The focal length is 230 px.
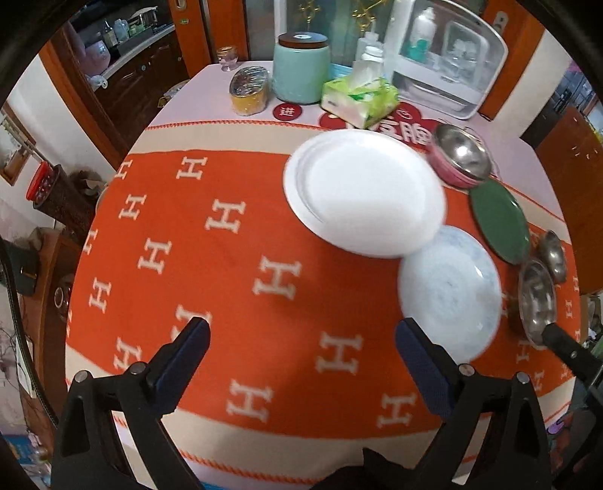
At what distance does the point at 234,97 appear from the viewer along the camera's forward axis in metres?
0.33

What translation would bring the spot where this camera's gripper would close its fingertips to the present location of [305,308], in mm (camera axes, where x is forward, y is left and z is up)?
(121, -6, -24)

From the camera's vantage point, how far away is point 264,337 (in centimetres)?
23.9

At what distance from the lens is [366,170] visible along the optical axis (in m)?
0.32

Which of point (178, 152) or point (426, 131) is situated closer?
point (178, 152)

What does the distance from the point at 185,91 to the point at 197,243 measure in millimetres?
423

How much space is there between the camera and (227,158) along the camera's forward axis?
321mm

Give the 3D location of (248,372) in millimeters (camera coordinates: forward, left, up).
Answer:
(225, 56, -128)

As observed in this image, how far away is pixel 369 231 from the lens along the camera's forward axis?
0.28 metres

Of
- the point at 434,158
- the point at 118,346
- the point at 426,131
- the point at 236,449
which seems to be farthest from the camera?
the point at 426,131

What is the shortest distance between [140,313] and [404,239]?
346 millimetres

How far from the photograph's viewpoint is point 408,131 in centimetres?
36.6

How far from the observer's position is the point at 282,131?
0.34 metres

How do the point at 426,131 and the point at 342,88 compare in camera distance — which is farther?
the point at 426,131

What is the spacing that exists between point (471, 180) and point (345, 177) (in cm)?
19.8

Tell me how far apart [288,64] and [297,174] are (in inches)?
8.45

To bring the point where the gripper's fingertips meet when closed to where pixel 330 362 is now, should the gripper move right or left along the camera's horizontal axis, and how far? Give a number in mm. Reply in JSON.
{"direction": "right", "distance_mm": 33}

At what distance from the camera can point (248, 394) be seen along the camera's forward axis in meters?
0.22

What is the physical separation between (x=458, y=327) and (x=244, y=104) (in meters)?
0.48

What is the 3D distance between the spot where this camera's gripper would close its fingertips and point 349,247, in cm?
14.1

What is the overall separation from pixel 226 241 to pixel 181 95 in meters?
0.42

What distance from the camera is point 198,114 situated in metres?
0.36

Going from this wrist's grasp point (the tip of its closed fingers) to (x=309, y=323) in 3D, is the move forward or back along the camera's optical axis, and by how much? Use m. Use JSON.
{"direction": "forward", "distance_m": 0.115}

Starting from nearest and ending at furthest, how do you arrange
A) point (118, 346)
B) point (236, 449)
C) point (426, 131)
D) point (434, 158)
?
point (236, 449), point (118, 346), point (434, 158), point (426, 131)

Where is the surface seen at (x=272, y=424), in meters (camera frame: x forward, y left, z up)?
(0.205, 0.030, -0.186)

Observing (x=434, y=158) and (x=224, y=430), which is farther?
(x=434, y=158)

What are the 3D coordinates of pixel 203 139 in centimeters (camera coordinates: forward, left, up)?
(33.7, 16.5, 19.6)
